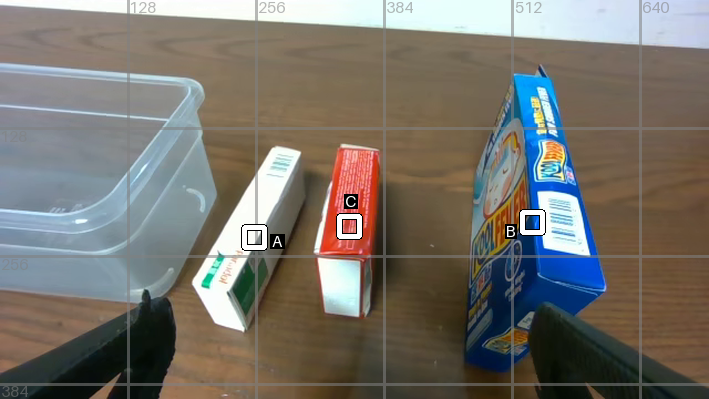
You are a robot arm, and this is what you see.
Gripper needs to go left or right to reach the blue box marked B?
That's right.
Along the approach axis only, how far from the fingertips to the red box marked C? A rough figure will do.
Approximately 99mm.
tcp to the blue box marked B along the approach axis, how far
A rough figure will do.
66mm ahead.
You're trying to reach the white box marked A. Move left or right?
It's left for the white box marked A.
